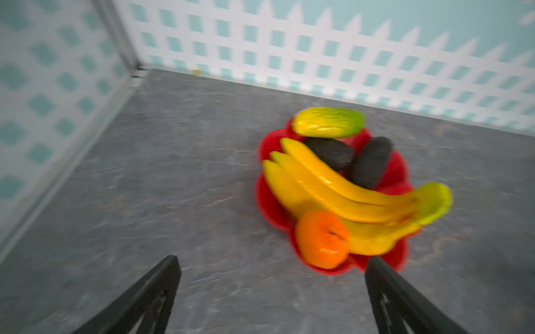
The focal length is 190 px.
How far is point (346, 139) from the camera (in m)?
0.35
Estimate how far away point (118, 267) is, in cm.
23.6
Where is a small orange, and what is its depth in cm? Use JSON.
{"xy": [322, 233], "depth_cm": 20.4}
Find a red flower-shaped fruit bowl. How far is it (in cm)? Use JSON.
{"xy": [394, 184], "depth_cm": 30.6}
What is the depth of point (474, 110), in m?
0.49
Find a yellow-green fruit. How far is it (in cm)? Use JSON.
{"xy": [322, 122], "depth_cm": 30.4}
